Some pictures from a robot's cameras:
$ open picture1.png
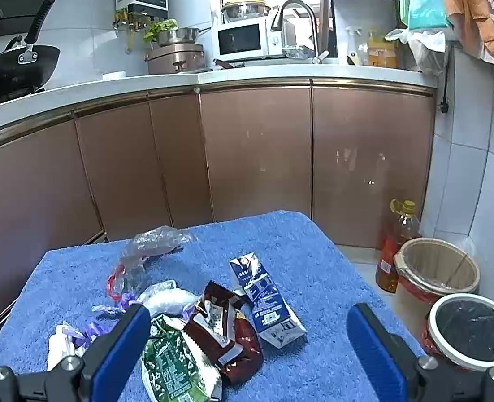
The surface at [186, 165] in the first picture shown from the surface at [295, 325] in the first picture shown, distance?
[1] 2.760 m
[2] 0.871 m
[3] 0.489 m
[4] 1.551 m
2

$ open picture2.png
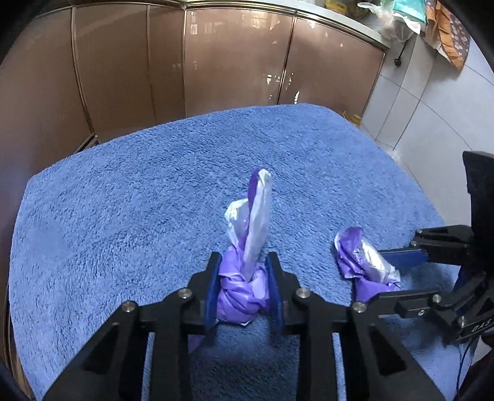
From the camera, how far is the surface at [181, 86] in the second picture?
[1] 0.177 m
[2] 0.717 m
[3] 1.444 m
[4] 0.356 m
2

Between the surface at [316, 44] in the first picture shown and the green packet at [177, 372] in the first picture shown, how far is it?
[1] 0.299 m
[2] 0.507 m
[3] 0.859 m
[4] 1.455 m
4

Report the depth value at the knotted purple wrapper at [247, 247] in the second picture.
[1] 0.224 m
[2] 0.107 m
2

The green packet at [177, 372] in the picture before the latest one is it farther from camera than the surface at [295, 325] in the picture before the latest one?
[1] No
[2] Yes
1

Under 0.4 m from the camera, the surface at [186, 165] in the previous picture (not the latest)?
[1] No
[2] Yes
1

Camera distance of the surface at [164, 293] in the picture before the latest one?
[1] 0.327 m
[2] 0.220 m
1

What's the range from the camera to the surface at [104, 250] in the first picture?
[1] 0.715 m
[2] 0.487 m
2

